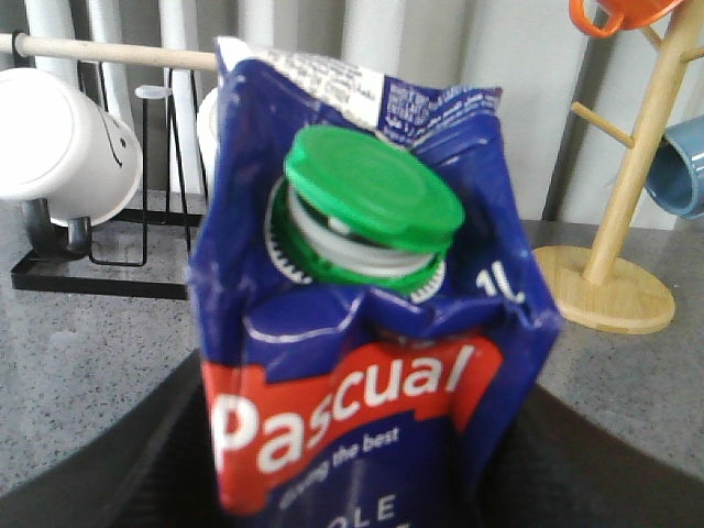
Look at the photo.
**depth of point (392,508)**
0.092 m.

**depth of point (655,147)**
0.418 m.

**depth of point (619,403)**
0.359 m.

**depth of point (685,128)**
0.423 m.

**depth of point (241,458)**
0.072 m.

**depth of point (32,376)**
0.340 m.

